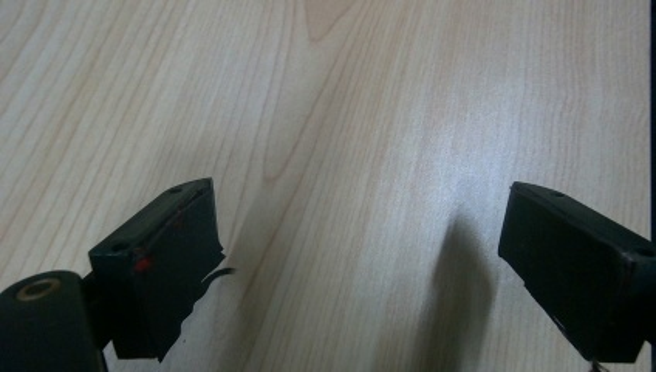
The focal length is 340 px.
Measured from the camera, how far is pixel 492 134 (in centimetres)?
12.1

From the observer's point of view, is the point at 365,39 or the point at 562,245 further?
the point at 365,39

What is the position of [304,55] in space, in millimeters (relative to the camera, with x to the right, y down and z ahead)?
(-9, -50, 129)

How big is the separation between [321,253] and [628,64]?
13.9 centimetres

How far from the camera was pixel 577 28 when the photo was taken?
134 millimetres

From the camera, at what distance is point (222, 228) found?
0.110 metres

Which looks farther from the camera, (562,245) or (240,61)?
(240,61)

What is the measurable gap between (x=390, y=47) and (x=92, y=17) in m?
0.120

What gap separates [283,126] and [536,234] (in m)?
0.084

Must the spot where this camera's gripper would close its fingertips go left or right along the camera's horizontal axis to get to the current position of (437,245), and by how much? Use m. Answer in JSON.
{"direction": "right", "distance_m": 0.026}

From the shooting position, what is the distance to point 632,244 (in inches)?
2.37

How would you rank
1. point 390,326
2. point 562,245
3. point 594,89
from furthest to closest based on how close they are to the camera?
point 594,89 > point 390,326 > point 562,245

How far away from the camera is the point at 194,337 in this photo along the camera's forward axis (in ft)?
0.331

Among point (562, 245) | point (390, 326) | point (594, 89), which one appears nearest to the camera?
point (562, 245)

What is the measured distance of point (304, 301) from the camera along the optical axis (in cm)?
10.4

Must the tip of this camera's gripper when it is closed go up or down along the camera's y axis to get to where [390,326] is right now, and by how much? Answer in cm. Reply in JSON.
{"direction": "down", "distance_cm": 3.5}

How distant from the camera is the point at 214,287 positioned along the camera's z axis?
0.344ft

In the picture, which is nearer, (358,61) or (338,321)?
(338,321)

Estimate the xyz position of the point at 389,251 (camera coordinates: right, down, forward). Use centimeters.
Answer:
(2.0, 2.1, 10.8)

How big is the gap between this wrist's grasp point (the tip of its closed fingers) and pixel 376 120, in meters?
0.033

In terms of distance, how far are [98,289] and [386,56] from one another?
116 mm

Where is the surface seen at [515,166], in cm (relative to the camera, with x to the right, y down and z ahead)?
(6.6, -0.7, 11.7)

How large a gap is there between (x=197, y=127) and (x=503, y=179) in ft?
0.358

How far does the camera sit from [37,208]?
0.367ft

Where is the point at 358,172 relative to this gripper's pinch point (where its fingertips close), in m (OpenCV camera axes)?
(0.001, -0.012, 0.002)

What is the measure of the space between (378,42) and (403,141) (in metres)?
0.042

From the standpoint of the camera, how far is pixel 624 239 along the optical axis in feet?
0.202
